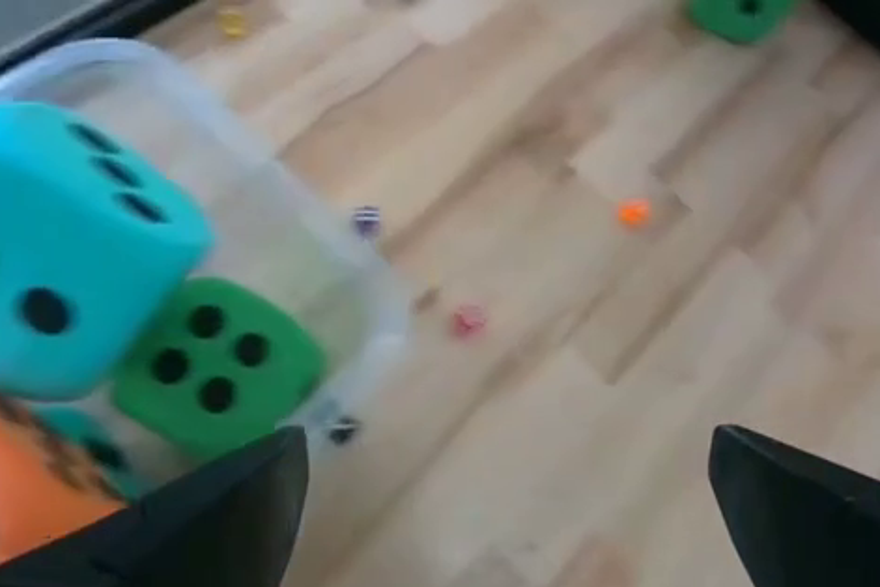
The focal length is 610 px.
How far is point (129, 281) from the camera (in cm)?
20.0
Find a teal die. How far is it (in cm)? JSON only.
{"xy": [36, 240], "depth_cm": 18.4}
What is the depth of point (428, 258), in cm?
40.5
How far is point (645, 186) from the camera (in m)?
0.454
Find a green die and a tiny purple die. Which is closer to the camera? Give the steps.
Green die: at (223, 367), depth ≈ 27.6 cm
Tiny purple die: at (365, 214), depth ≈ 39.5 cm
Depths: 27.6 < 39.5
Answer: green die
